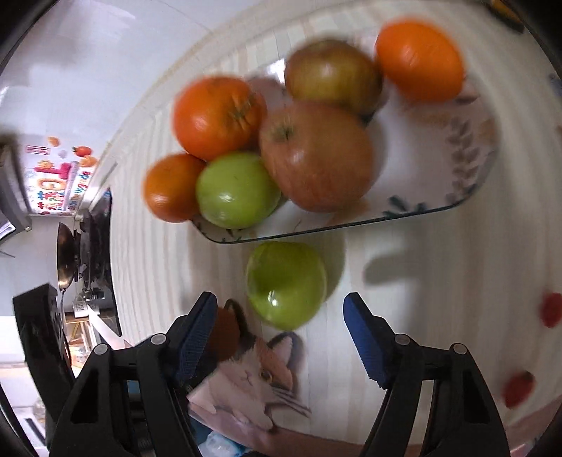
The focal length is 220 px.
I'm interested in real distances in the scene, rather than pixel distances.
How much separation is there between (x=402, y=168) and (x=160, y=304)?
0.33 m

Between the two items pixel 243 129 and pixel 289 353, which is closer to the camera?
pixel 243 129

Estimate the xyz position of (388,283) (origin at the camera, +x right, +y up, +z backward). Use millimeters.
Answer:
(74, -30, -132)

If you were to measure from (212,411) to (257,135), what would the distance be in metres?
0.34

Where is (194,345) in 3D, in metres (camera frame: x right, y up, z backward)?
(-0.035, -0.043, -0.076)

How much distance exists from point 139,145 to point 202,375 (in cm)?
43.2

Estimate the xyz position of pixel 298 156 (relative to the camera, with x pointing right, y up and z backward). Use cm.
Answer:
(0.9, 3.8, -9.5)

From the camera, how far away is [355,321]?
0.09 m

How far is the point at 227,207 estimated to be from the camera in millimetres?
136

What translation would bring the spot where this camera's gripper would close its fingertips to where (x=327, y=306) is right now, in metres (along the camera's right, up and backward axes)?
(0.035, -0.014, -0.025)

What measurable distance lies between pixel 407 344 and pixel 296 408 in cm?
16.2

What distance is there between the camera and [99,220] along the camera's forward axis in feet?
1.52

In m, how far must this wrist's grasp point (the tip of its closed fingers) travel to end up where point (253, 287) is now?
0.02

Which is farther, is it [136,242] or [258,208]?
[136,242]

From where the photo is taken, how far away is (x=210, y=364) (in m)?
0.13

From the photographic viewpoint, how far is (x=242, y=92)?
125 millimetres

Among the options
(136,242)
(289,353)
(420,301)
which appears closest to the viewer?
(420,301)

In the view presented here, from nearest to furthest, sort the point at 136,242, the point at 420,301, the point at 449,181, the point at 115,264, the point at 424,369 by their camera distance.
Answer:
the point at 424,369, the point at 449,181, the point at 420,301, the point at 136,242, the point at 115,264

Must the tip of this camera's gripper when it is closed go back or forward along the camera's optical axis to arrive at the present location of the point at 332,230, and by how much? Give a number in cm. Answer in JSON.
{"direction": "forward", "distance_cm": 2.5}

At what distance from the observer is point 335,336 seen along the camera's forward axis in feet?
0.49

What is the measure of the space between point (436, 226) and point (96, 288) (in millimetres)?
858

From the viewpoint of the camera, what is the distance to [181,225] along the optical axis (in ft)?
0.81

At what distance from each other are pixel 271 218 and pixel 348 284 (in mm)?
73

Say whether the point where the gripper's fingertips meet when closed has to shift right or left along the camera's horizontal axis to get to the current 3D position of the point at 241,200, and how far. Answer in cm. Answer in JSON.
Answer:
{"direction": "left", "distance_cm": 2.5}

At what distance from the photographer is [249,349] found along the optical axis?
0.19m

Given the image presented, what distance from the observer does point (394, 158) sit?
0.406ft

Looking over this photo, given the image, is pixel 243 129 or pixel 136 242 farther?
pixel 136 242
